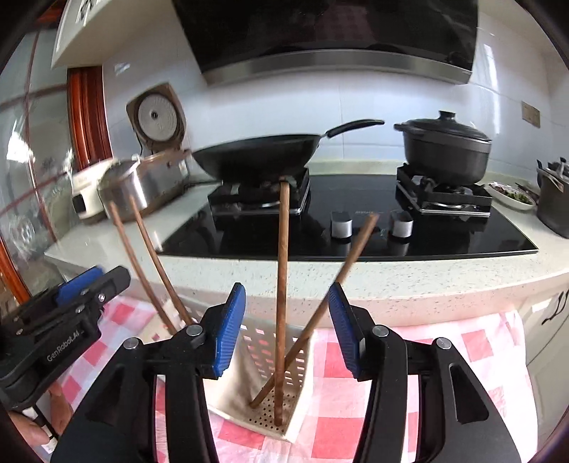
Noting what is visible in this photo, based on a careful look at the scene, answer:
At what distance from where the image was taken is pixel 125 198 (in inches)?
20.36

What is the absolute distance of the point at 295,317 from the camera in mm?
271

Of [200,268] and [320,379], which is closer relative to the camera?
[320,379]

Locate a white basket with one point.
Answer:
(302, 356)

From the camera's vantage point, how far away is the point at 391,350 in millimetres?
66

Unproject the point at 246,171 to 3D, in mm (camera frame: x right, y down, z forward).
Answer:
(-78, -127, 423)

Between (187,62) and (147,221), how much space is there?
25.55 inches

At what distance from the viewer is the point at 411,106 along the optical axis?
1.895ft

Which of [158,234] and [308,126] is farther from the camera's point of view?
[308,126]

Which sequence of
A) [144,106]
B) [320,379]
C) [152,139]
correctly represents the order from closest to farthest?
[320,379] → [144,106] → [152,139]

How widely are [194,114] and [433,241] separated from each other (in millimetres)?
887

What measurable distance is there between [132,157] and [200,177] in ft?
1.09

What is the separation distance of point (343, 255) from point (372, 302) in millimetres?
91

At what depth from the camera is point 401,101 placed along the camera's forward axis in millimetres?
579

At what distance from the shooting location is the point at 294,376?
200mm

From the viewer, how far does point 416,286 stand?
24.1 centimetres

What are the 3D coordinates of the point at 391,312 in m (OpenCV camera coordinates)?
(0.136, 0.099, 0.246)

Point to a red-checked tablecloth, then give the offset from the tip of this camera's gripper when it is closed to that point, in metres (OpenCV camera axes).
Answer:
(413, 401), offset (0.160, 0.173, 0.053)

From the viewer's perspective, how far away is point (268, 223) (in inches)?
16.90
